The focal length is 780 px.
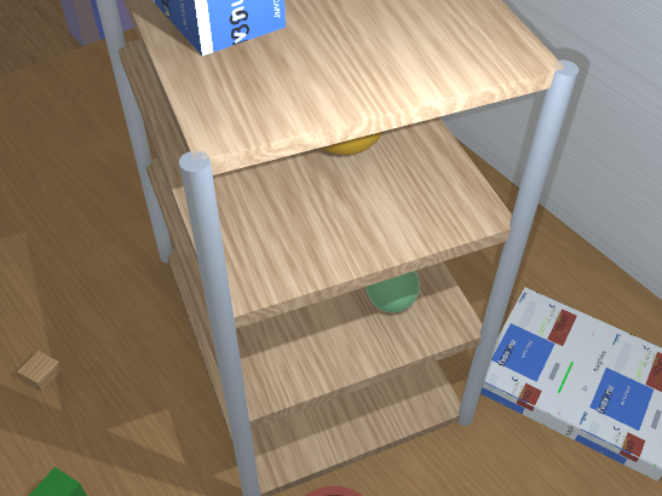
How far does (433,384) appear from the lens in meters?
0.917

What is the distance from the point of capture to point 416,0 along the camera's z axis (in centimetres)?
57.0

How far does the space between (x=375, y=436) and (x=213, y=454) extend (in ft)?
0.594

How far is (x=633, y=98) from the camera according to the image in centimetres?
89.7

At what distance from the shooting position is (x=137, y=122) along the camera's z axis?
86.7cm

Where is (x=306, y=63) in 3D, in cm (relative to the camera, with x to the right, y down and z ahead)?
(-1.6, -12.3, 51.8)

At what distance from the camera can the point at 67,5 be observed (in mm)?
2643

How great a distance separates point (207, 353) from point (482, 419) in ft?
1.098

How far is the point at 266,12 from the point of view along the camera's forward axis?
0.526 meters

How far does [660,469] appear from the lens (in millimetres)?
837

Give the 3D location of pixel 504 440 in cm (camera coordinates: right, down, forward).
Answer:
(19.9, 22.2, 88.6)

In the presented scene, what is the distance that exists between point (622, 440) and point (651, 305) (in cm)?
23.1

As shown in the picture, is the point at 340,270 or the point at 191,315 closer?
the point at 340,270

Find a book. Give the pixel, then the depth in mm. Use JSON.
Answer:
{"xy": [591, 382], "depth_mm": 903}

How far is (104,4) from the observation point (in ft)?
2.470

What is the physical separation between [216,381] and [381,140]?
375mm
